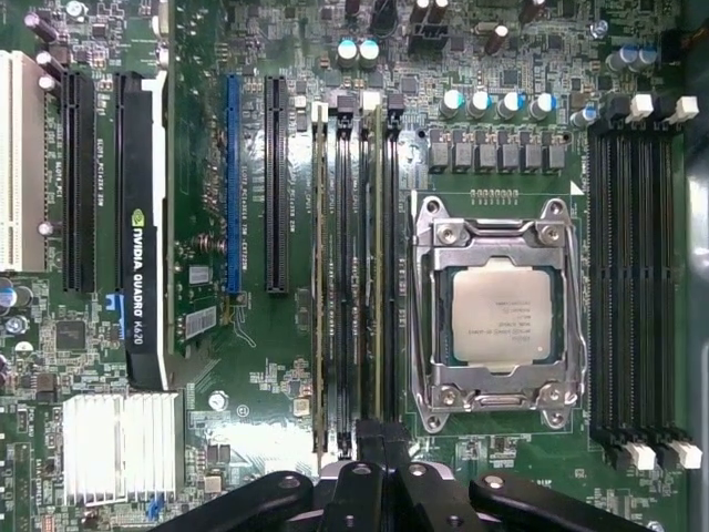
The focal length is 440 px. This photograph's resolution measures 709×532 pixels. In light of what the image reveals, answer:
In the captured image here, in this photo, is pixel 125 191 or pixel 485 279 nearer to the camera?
pixel 125 191

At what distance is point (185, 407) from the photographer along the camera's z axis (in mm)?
186

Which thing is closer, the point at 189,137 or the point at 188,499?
the point at 189,137

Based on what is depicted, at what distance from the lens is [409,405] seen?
19.0 centimetres

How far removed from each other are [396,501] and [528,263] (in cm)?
11.9

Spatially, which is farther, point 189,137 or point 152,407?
point 152,407

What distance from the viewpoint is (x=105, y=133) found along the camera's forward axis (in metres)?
0.184

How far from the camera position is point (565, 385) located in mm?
191

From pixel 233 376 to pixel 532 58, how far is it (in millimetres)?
193

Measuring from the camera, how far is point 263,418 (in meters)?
0.188

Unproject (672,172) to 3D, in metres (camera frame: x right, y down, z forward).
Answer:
(0.148, -0.046, 0.200)

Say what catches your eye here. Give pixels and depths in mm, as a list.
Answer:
- black expansion card [143, 223]: 118 mm
- silver processor [500, 318]: 187 mm

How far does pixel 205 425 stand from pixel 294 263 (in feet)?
0.258

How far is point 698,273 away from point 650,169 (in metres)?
0.052

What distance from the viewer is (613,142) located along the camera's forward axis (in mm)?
193

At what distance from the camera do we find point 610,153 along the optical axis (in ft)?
0.640

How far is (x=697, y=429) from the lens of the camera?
0.636 ft

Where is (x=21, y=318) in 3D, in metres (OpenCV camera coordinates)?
(-0.138, 0.019, 0.180)
